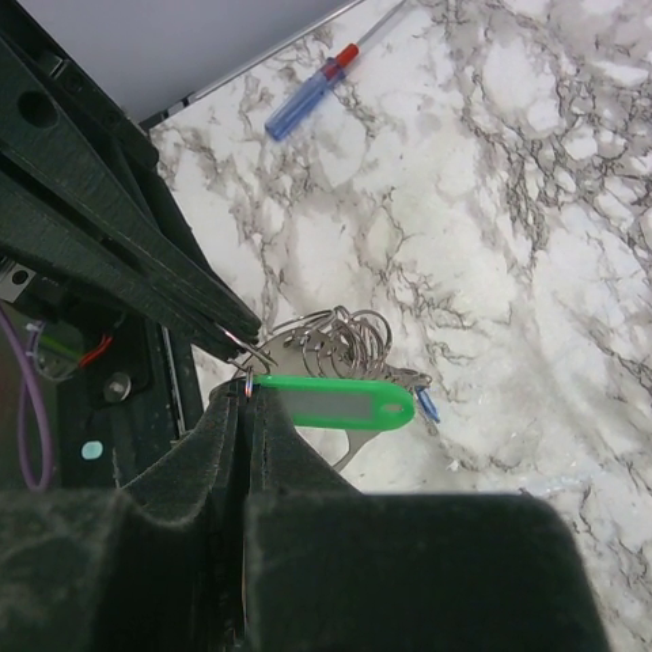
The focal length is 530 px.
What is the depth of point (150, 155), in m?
0.191
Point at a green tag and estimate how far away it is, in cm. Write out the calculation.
Position in the image: (342, 404)
Opposite edges: (333, 427), (335, 379)
Size in pixels = sqrt((335 - 333)^2 + (427 - 379)^2) = 48 px
Actual size ≈ 1.5 cm
Depth = focal length * actual size / size in pixels = 530 * 1.5 / 48 = 16.6 cm
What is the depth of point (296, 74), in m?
0.567
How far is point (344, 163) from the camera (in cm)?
49.4
